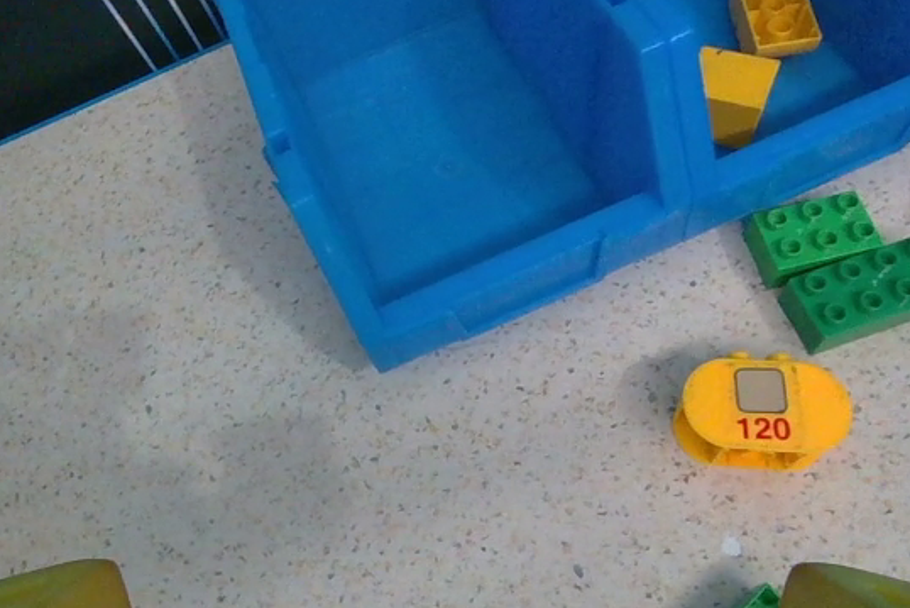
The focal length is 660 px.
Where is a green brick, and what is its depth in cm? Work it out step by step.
Pixel: (892, 285)
Opposite edges: (859, 256), (885, 329)
Apparent span = √((885 − 859)² + (329 − 256)²) = 77 px
Real span ≈ 3.4 cm
Distance = focal length × real span / apparent span = 660 × 3.4 / 77 = 29.1 cm
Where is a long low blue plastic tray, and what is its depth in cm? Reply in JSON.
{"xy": [482, 119], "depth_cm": 38.1}
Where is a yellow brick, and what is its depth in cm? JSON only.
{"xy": [738, 78], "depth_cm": 32.0}
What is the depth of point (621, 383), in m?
0.308
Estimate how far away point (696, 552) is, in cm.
27.3
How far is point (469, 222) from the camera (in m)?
0.355
